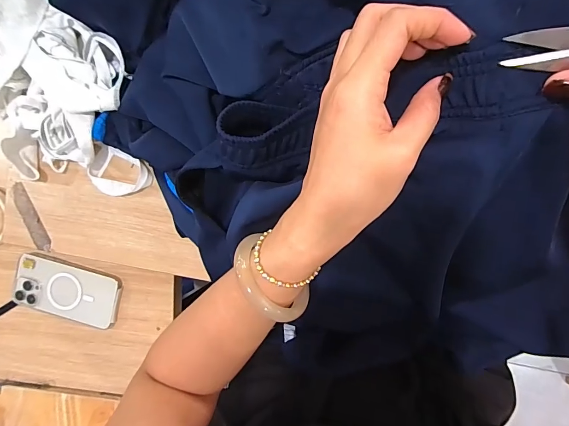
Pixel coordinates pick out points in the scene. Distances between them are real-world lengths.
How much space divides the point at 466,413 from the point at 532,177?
30.5 cm

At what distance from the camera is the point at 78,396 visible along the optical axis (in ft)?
1.71

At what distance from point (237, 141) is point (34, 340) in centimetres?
49.5

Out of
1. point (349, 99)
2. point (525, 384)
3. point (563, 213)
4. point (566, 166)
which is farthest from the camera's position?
point (525, 384)

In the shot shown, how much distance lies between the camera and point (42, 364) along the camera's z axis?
1.757 feet

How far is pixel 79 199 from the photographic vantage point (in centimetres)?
46.9

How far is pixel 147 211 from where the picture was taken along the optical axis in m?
0.46

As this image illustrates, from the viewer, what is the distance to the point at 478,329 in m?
0.40

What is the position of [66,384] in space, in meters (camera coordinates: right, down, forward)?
(-0.330, 0.260, 0.537)

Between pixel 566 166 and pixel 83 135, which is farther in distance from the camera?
pixel 83 135

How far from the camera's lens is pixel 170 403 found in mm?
278

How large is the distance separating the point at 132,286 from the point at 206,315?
281 mm

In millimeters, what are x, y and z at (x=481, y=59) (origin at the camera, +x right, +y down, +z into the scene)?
(114, -89, 199)

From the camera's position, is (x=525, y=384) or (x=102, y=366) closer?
(x=102, y=366)

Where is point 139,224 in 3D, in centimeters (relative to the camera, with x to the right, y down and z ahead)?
(-18.9, 1.5, 46.0)

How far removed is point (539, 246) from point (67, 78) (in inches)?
19.79

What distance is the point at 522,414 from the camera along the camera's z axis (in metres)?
1.10

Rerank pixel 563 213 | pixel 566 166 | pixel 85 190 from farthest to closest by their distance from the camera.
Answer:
1. pixel 85 190
2. pixel 563 213
3. pixel 566 166

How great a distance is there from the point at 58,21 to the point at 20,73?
83mm

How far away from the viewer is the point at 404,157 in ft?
0.62

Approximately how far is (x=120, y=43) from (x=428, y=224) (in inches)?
14.94

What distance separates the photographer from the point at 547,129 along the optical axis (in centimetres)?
20.0
